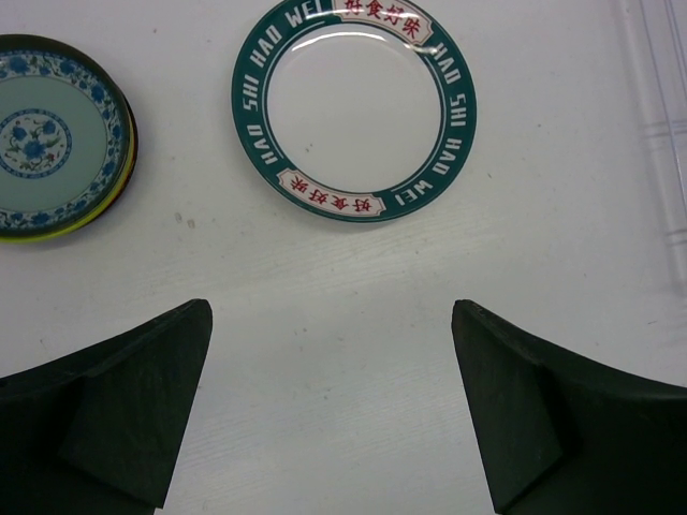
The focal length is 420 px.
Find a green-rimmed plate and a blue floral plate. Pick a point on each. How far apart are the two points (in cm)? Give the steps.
Green-rimmed plate: at (354, 102), depth ≈ 36.9 cm
Blue floral plate: at (66, 123), depth ≈ 31.3 cm
Gap in the image plane ≈ 22.2 cm
Depth gap = 36.9 - 31.3 = 5.6 cm
Distance = √(gap in the image plane² + depth gap²) = √(22.2² + 5.6²) = 22.9 cm
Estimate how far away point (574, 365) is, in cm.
8.6
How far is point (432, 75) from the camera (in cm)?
36.7
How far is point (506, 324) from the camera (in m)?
0.12
